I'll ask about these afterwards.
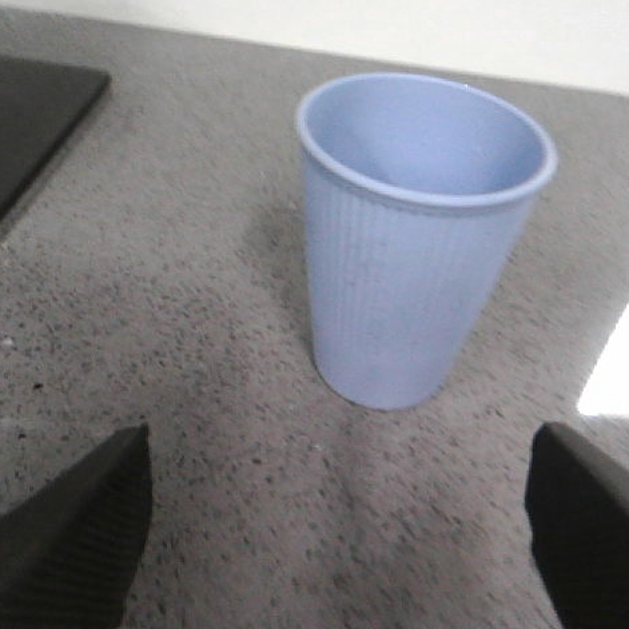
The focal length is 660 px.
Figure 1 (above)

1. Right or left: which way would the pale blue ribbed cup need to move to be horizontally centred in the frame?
left
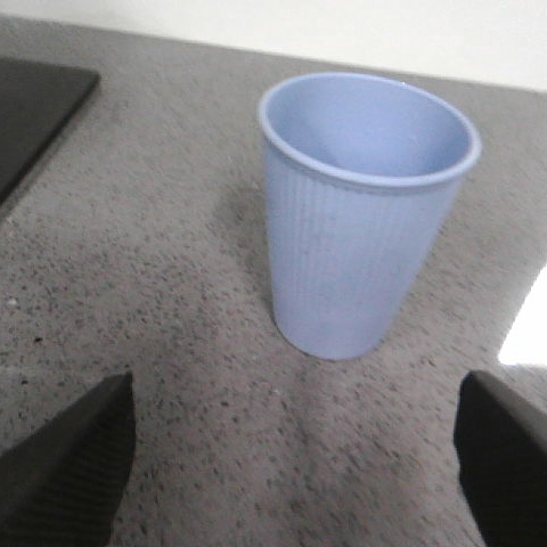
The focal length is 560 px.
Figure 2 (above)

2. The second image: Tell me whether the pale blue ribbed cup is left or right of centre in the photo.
right
